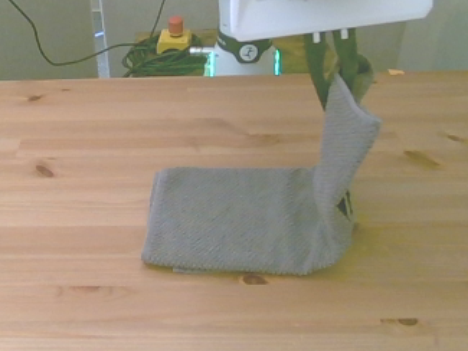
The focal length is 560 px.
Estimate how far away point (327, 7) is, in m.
0.559
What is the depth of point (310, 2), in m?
0.559
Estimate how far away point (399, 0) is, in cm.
54.9
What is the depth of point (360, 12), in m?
0.557
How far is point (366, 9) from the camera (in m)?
0.555
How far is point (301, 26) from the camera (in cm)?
56.9
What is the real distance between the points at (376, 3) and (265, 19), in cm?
10.8
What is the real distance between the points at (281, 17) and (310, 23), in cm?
2.9
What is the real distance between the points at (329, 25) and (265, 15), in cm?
6.4
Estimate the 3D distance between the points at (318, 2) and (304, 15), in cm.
1.8
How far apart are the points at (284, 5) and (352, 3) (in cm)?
6.6
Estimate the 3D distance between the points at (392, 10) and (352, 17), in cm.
3.8
